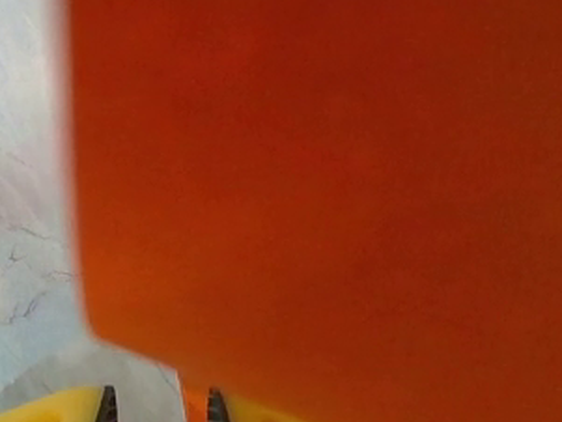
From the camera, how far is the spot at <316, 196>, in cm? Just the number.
6.6

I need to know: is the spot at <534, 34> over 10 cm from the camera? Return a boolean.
false

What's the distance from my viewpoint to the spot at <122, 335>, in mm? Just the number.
97

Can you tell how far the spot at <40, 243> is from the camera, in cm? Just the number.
11.6

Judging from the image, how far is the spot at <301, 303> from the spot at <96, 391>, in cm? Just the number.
3.0

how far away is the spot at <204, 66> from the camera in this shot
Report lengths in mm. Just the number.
67

